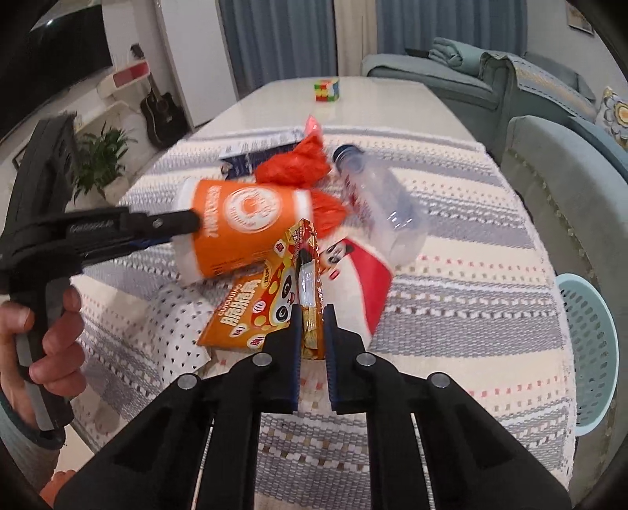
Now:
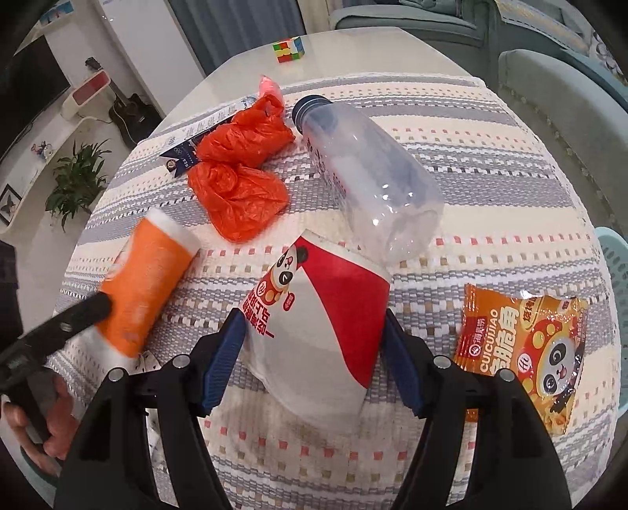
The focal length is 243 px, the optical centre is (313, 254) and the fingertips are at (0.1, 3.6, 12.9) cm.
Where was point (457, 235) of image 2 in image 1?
[437, 255]
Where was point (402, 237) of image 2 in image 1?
[399, 250]
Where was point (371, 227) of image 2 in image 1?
[381, 240]
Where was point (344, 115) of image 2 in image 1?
[370, 164]
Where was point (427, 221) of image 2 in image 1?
[417, 242]
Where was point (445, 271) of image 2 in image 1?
[426, 276]
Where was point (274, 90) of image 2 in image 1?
[318, 132]
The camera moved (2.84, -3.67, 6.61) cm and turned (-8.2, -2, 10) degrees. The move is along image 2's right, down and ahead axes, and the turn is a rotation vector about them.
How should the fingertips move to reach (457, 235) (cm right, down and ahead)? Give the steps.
In image 1: (437, 255)
Lens distortion: noticeable, but triangulation still works here
Without the rotation = (437, 255) rotated by (8.2, 2, -10) degrees = (445, 197)
Parallax in y = 197 - 235 = -38 px
Pixels from centre = 197 - 254 = -57 px
Depth = (focal length * move down - pixels from centre * move ahead) / parallax = (243 * (-3.67) - (-57) * 6.61) / (-38) = (-891.81 - (-376.77)) / (-38) = -515.04 / (-38) = 13.6 cm
Right of the camera ≈ 9.3 cm
Down from the camera ≈ -1.2 cm
From the fingertips = (right, down, depth) - fingertips = (9.3, -1.2, 13.6) - (0.1, 3.6, 12.9) = (9.2, -4.8, 0.7) cm
Between the fingers? no
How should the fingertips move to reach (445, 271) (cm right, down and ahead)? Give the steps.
In image 1: (426, 276)
Lens distortion: noticeable, but triangulation still works here
Without the rotation = (426, 276) rotated by (8.2, 2, -10) degrees = (436, 220)
Parallax in y = 220 - 271 = -51 px
Pixels from centre = 220 - 254 = -34 px
Depth = (focal length * move down - pixels from centre * move ahead) / parallax = (243 * (-3.67) - (-34) * 6.61) / (-51) = (-891.81 - (-224.74)) / (-51) = -667.07 / (-51) = 13.1 cm
Right of the camera ≈ 8.0 cm
Down from the camera ≈ 1.0 cm
From the fingertips = (right, down, depth) - fingertips = (8.0, 1.0, 13.1) - (0.1, 3.6, 12.9) = (7.9, -2.6, 0.2) cm
Between the fingers? no
